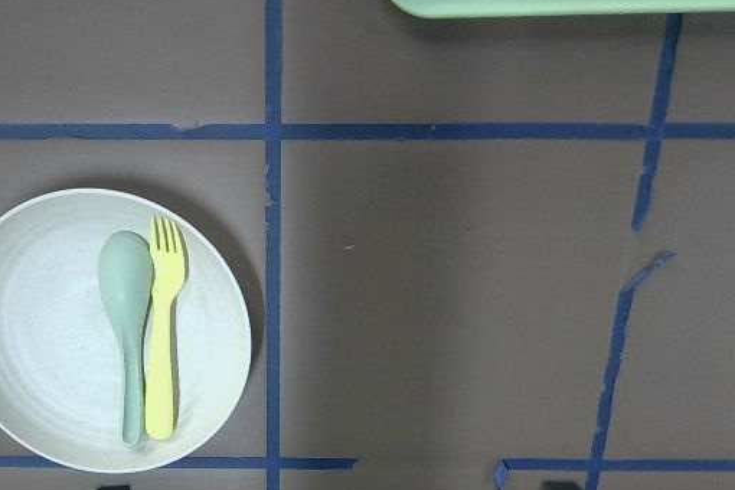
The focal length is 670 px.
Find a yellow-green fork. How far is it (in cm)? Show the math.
Location: (160, 339)
Edges: (162, 440), (168, 219)
Apparent span = √((168 - 162)² + (440 - 219)²) = 221 px
True span ≈ 15.5 cm
Depth = focal length × true span / apparent span = 670 × 15.5 / 221 = 47.0 cm
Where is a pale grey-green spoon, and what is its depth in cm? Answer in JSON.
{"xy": [126, 323], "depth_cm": 44.8}
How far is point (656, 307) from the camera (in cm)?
45.8
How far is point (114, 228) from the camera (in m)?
0.44
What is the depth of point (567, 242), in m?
0.44
